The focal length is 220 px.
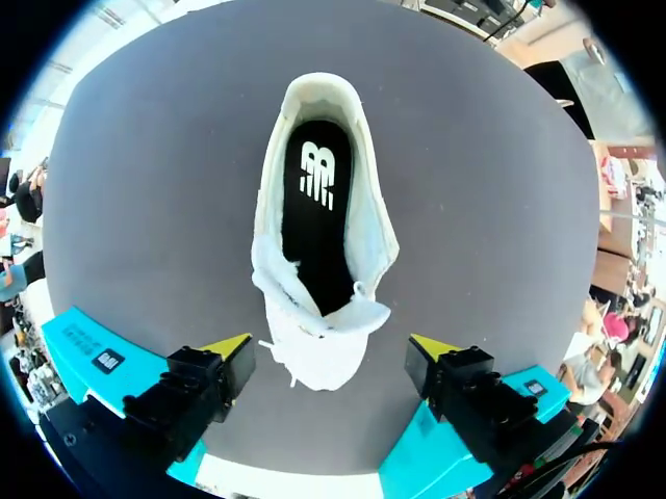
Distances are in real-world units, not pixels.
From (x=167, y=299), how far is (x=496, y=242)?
1.506 ft

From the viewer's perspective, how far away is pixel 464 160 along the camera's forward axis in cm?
22.1

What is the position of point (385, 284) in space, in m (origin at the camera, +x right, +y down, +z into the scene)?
(0.061, 0.034, 0.242)

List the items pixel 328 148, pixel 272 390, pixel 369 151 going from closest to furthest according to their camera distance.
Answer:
pixel 369 151 < pixel 328 148 < pixel 272 390

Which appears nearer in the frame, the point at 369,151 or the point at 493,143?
the point at 369,151

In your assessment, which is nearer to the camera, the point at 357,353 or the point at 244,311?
the point at 357,353

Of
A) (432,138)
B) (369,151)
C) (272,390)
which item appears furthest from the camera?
(272,390)

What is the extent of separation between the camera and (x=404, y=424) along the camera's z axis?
0.290 metres

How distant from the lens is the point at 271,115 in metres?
0.205

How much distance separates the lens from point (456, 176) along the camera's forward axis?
0.225 meters

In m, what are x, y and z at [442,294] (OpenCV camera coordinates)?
(0.140, 0.050, 0.248)

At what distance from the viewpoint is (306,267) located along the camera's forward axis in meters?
0.199

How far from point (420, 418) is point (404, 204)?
1.079 feet

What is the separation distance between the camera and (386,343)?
0.256 meters

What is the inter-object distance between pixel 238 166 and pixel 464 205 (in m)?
0.269

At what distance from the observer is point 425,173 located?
22.3 cm

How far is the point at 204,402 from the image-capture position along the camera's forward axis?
1.99 inches

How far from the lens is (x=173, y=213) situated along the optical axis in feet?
0.713

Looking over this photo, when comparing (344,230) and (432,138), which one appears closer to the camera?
(344,230)

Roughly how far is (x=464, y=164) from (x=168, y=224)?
14.90 inches

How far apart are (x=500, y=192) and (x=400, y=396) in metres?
0.332

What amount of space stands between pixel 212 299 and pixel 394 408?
12.36 inches

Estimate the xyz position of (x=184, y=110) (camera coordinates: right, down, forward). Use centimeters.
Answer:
(-19.2, -18.9, 19.4)
